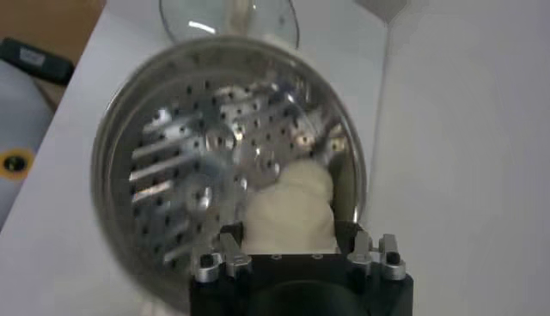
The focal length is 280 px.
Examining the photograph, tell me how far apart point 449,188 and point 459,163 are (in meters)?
0.045

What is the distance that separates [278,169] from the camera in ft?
1.262

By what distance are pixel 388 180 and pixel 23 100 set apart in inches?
39.91

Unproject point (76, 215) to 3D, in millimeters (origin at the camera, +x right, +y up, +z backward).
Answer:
(-290, -75, -407)

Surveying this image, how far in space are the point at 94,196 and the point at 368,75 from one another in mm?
638

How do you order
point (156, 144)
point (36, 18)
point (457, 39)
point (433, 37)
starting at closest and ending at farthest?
point (156, 144) → point (457, 39) → point (433, 37) → point (36, 18)

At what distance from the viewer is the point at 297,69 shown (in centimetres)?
34.7

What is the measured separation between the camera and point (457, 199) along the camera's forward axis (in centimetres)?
45.6

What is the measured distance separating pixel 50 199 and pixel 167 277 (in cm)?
23.7

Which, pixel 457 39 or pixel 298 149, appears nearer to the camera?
pixel 298 149

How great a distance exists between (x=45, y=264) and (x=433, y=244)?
58.4cm

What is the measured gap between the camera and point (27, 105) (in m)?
0.808

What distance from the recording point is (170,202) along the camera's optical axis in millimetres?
323

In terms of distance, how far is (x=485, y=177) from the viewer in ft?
1.405

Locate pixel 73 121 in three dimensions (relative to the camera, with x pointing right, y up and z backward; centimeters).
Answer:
(-31.1, 6.4, -42.9)

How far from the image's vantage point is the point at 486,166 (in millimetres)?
431

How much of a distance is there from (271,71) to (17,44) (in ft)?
3.713

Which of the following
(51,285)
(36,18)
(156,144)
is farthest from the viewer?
(36,18)

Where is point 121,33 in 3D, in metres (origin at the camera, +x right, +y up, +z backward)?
(-0.267, 0.223, -0.481)

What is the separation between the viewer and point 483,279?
387 mm

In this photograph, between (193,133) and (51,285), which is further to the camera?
(51,285)

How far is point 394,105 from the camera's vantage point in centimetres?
65.4

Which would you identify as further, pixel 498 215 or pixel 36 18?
pixel 36 18
